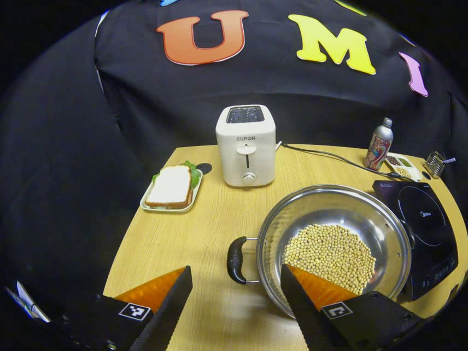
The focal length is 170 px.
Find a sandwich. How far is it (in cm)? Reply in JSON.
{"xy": [176, 181], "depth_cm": 38.1}
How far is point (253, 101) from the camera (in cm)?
50.4
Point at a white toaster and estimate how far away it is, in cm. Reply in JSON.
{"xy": [246, 123], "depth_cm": 31.4}
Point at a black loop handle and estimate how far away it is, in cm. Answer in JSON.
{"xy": [234, 258], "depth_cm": 21.2}
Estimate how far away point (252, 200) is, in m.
0.368
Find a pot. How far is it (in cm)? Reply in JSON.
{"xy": [324, 204], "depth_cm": 28.9}
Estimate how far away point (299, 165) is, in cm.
45.3
